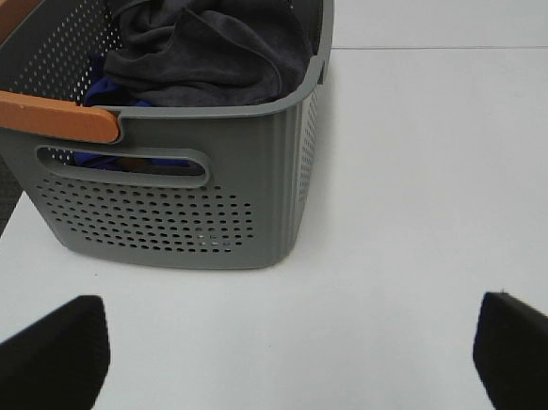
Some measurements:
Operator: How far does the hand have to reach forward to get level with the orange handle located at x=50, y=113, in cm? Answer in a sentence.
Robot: The orange handle located at x=50, y=113 lies ahead of the gripper tips, along the gripper axis, by 18.5cm.
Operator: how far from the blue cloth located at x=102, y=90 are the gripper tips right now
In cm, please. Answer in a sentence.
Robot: The distance from the fingertips to the blue cloth located at x=102, y=90 is 44.7cm.
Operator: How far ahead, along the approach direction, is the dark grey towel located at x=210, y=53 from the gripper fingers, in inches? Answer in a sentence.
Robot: The gripper's remaining advance to be level with the dark grey towel located at x=210, y=53 is 15.9in.
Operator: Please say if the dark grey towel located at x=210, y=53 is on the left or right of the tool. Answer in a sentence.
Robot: To reach the dark grey towel located at x=210, y=53, the hand has to go left.
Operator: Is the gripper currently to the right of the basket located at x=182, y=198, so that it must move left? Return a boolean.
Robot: true
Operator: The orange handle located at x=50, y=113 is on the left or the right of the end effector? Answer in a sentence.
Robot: To center on the orange handle located at x=50, y=113, the arm must translate left.
